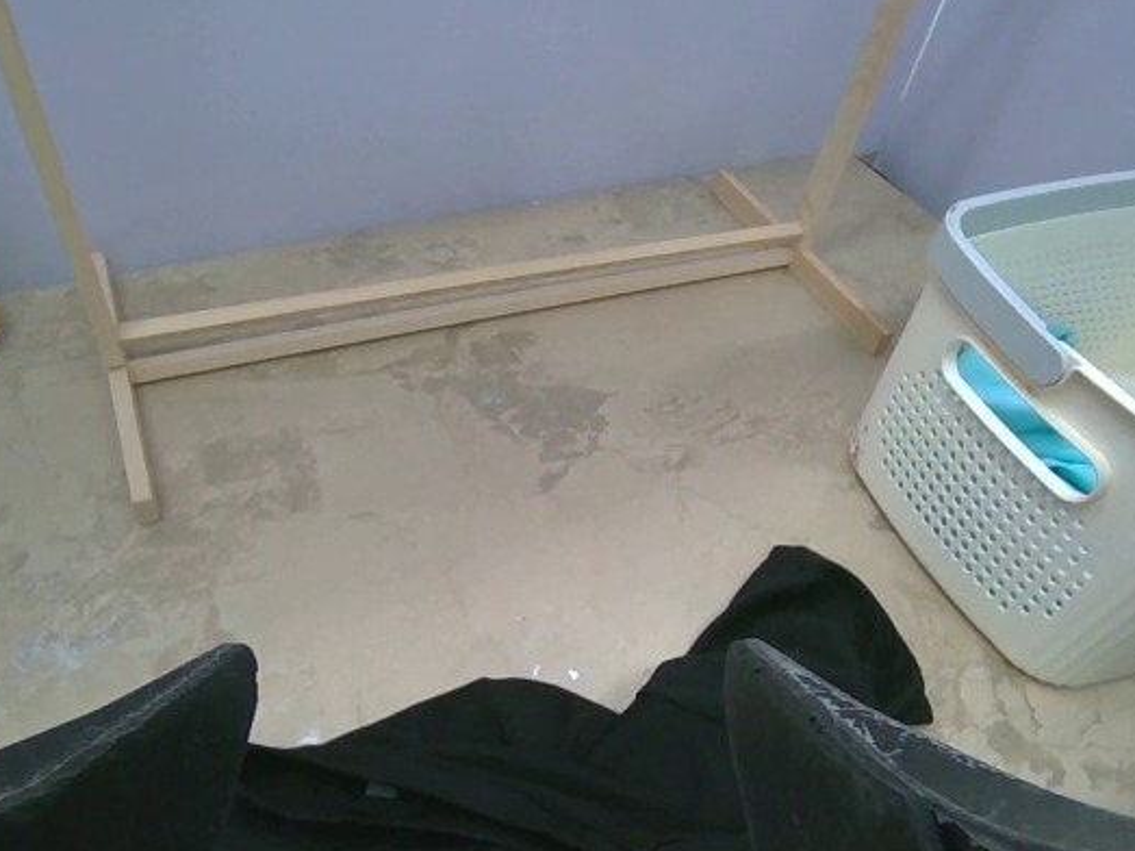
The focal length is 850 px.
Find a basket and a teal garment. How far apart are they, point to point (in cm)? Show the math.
Basket: pixel (1092, 587), depth ≈ 45.9 cm
Teal garment: pixel (986, 380), depth ≈ 49.7 cm
Difference in the image plane ≈ 12.5 cm
Depth difference = 49.7 - 45.9 = 3.8 cm
Distance = sqrt(difference in the image plane^2 + depth difference^2) = sqrt(12.5^2 + 3.8^2) = 13.1 cm
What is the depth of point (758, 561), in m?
0.567
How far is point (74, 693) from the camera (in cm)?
45.3
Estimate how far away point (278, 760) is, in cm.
41.9
